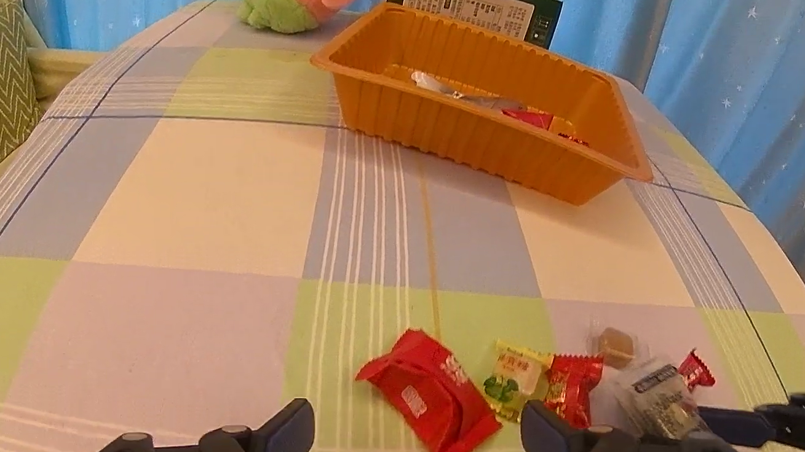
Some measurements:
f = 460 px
For the large red snack packet to reach the dark green box at 475,5, which depth direction relative to the camera is needed: farther or closer?
farther

width of the large red snack packet more than 2 cm? Write 1 for yes and 0 for no.
1

To get to the large red snack packet, what vertical direction in the photo does the dark green box at 475,5 need to move in?
down

